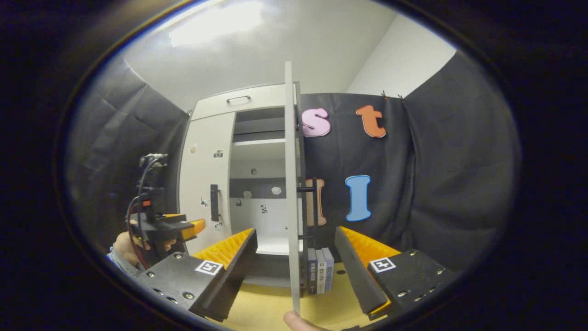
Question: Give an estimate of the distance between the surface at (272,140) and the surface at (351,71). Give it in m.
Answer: 2.125 m

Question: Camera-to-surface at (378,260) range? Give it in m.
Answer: 0.067 m

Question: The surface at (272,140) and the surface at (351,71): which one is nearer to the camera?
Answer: the surface at (272,140)

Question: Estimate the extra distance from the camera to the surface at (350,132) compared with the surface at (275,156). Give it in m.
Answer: 0.118 m

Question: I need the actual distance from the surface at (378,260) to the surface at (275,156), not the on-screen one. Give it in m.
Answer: 0.638 m

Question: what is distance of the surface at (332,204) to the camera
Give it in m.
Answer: 0.759 m

